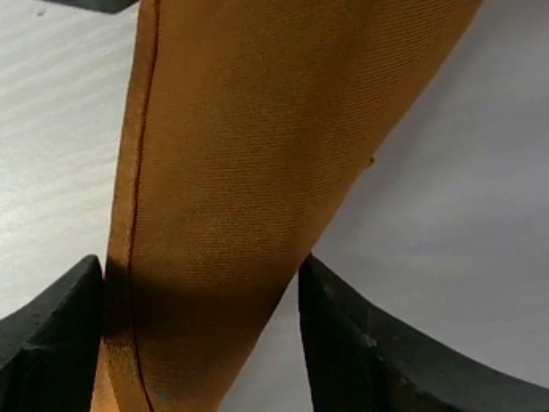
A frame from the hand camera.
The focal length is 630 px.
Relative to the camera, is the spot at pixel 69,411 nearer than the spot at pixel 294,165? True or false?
True
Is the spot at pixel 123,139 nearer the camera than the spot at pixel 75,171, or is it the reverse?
spot at pixel 123,139
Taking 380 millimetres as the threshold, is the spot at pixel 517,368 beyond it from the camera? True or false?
False
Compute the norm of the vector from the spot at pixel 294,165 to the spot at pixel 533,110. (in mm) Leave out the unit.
60
